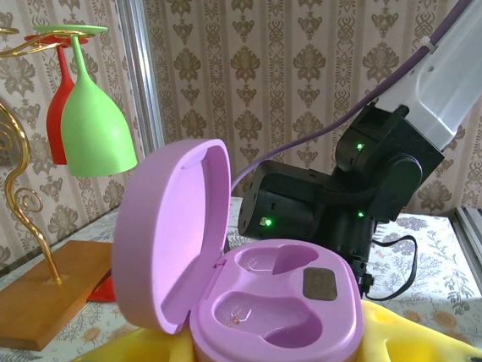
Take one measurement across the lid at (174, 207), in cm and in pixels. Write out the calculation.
True size ≈ 4.0 cm
Edges: (151, 327), (188, 140)
Size in pixels = √((188 − 151)² + (327 − 140)²) = 191 px
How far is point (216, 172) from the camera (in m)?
0.103
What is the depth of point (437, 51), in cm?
25.8
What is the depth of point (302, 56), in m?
0.677
